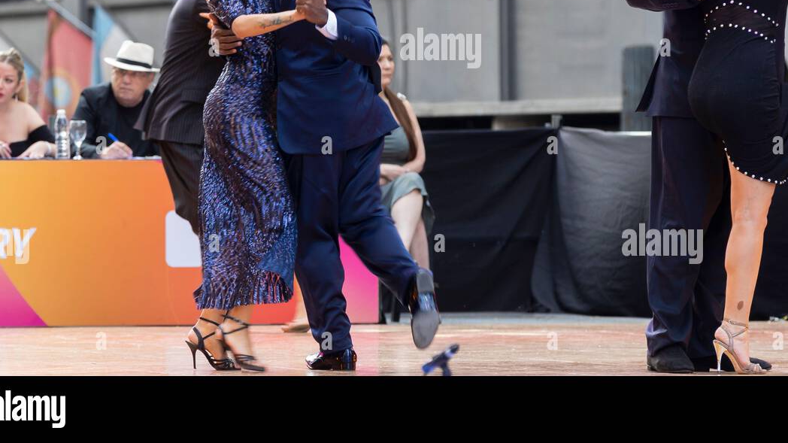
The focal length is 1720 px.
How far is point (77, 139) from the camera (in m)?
10.977
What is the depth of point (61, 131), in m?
11.000
